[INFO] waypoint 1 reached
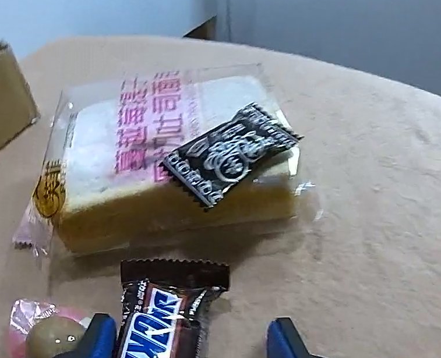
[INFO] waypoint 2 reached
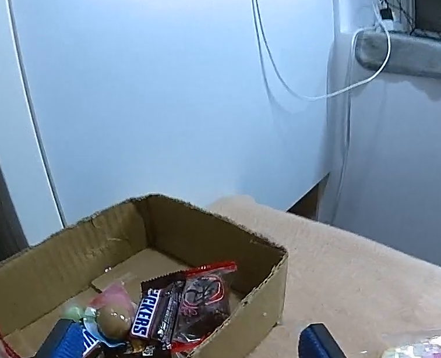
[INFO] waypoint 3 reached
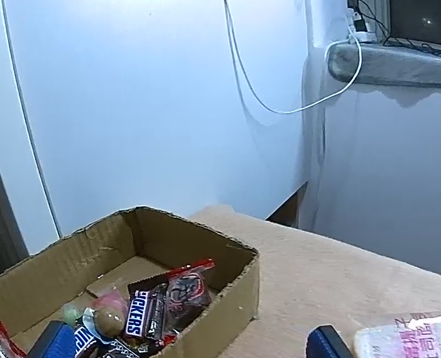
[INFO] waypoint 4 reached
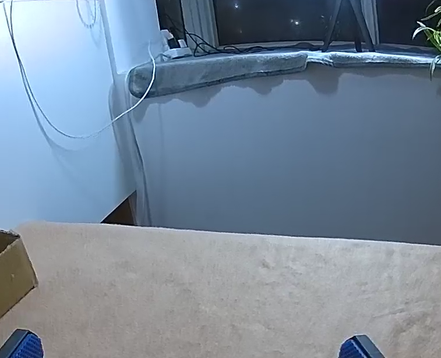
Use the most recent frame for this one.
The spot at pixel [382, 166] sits 75.6 cm from the camera.
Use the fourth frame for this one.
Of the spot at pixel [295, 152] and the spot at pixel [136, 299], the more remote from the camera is the spot at pixel [295, 152].
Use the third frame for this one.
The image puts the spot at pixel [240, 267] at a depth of 29.7 cm.
